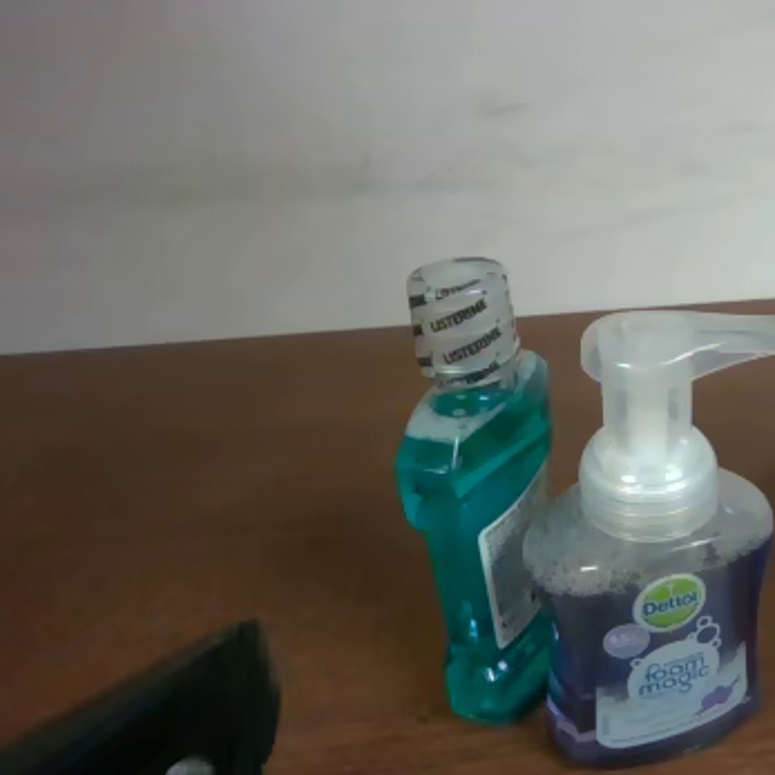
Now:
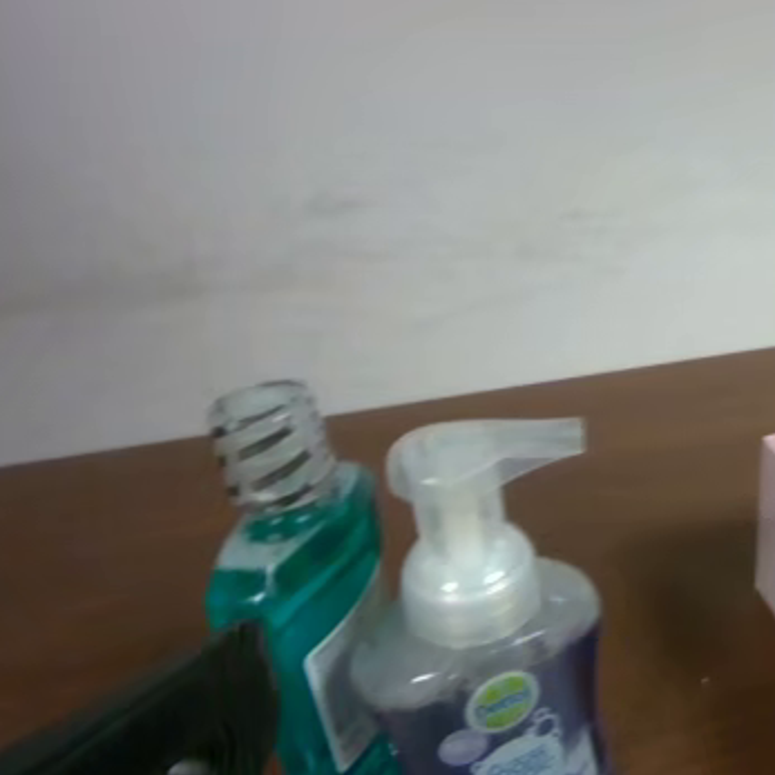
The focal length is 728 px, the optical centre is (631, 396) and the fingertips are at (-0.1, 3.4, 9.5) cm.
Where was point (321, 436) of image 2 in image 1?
[511, 317]
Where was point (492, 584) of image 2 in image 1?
[672, 482]
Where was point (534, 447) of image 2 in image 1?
[734, 342]
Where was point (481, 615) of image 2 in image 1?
[657, 512]
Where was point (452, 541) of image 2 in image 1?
[636, 433]
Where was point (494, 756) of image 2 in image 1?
[654, 654]
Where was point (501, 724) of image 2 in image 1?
[665, 624]
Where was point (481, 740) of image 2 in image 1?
[644, 637]
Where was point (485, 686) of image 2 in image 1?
[656, 584]
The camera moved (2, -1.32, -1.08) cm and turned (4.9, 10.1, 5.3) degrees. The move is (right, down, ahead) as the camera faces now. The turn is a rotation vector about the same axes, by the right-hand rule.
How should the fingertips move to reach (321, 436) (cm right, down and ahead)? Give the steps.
In image 1: (511, 317)
Lens distortion: small
Without the rotation = (511, 317) rotated by (-4.9, -10.1, -5.3) degrees = (371, 395)
Parallax in x = 371 - 321 = 50 px
Pixels from centre = 371 - 631 = -260 px
Depth = (focal length * move right - pixels from centre * move ahead) / parallax = (728 * 2 - (-260) * (-1.08)) / 50 = (1456 - 280.8) / 50 = 1175.2 / 50 = 23.5 cm
Right of the camera = (x - centre x) * depth / focal length = (321 - 631) * 23.5 / 728 = -10.0 cm
Down from the camera = (y - centre y) * depth / focal length = (436 - 396) * 23.5 / 728 = 1.3 cm
From the fingertips = (right, down, depth) - fingertips = (-10.0, 1.3, 23.5) - (-0.1, 3.4, 9.5) = (-9.9, -2.1, 14.0) cm
Between the fingers? no
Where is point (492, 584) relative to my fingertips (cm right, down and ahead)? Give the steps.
In image 1: (672, 482)
Lens distortion: small
Without the rotation = (672, 482) rotated by (-4.9, -10.1, -5.3) degrees = (554, 548)
Parallax in x = 554 - 492 = 62 px
Pixels from centre = 554 - 631 = -77 px
Depth = (focal length * move right - pixels from centre * move ahead) / parallax = (728 * 2 - (-77) * (-1.08)) / 62 = (1456 - 83.16) / 62 = 1372.84 / 62 = 22.1 cm
Right of the camera = (x - centre x) * depth / focal length = (492 - 631) * 22.1 / 728 = -4.2 cm
Down from the camera = (y - centre y) * depth / focal length = (584 - 396) * 22.1 / 728 = 5.7 cm
From the fingertips = (right, down, depth) - fingertips = (-4.2, 5.7, 22.1) - (-0.1, 3.4, 9.5) = (-4.1, 2.3, 12.6) cm
Between the fingers? no
